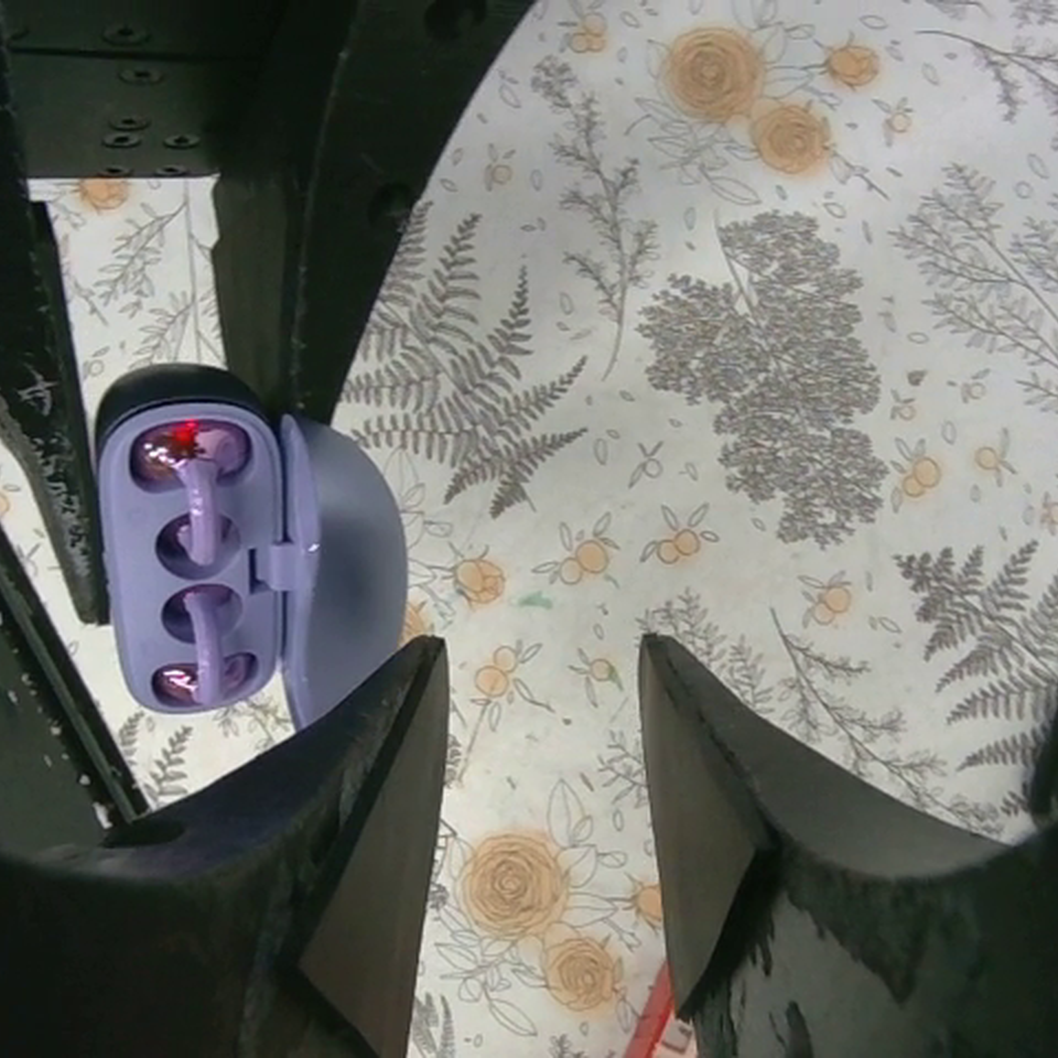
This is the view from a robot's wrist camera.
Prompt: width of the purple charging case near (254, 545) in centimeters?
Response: 4.6 centimetres

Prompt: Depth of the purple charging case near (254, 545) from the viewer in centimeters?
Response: 15.6 centimetres

